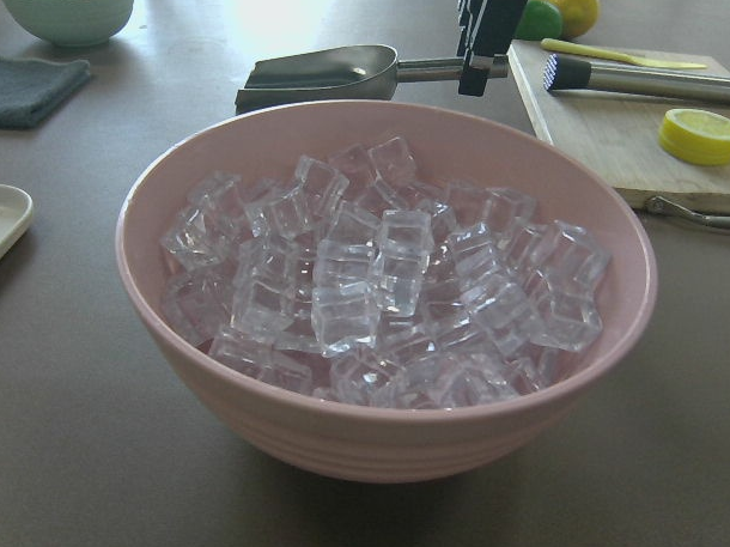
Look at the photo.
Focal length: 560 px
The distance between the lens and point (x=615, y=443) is 25 centimetres.
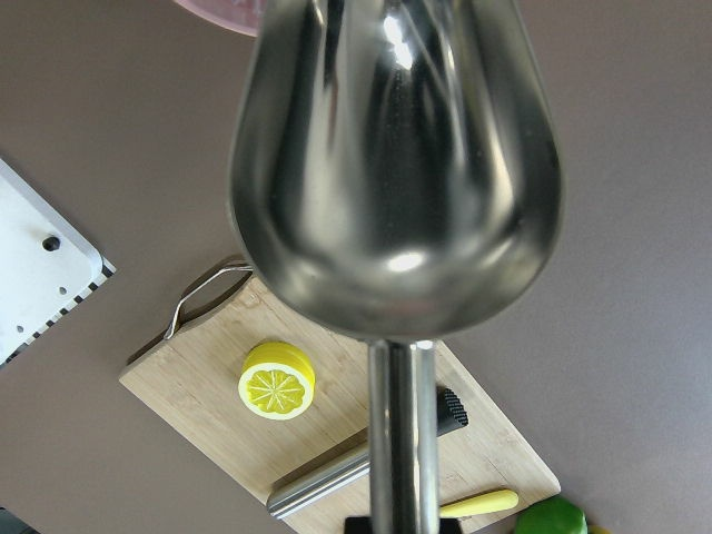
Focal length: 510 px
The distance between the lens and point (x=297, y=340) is 41 centimetres.
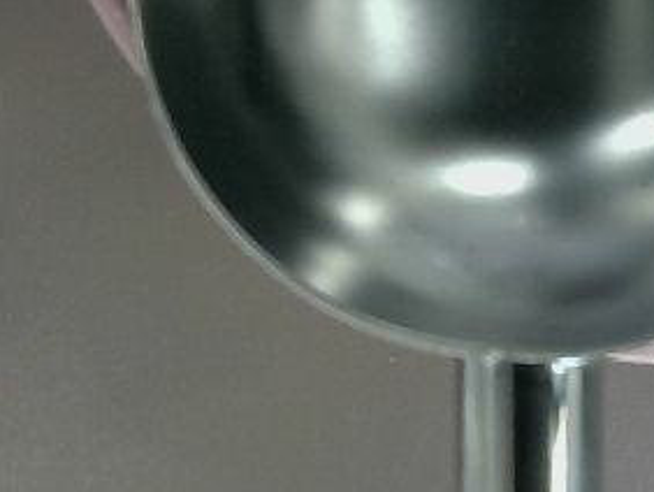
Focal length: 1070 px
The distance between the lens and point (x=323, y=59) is 13 centimetres.
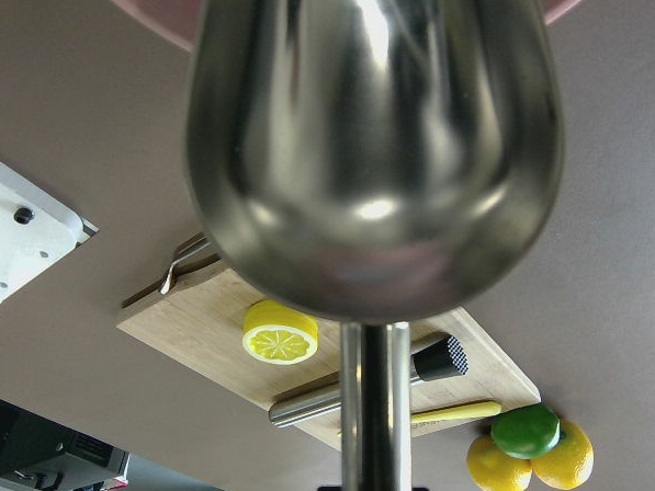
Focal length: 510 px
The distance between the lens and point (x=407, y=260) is 11 centimetres.
